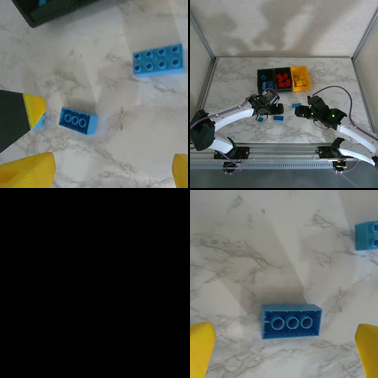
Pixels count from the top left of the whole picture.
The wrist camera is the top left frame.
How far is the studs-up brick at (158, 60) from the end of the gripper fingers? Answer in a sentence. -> The studs-up brick at (158, 60) lies roughly 15.0 cm from the fingertips.
